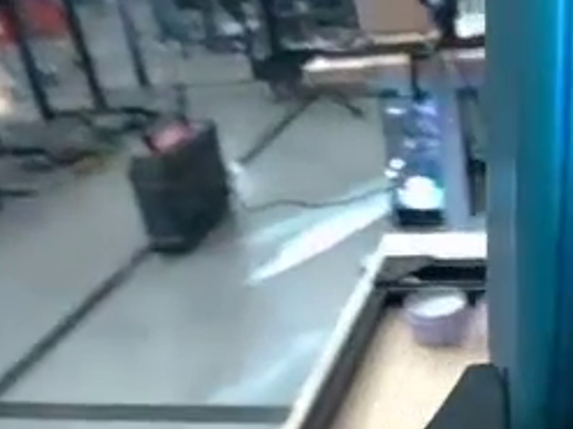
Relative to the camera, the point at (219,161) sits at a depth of 3.2m.
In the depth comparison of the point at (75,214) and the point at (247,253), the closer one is the point at (247,253).
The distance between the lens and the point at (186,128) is 3.1m.
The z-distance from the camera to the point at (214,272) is 2.8m.
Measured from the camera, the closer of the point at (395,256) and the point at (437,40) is the point at (395,256).
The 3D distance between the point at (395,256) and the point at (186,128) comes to 2.4m.
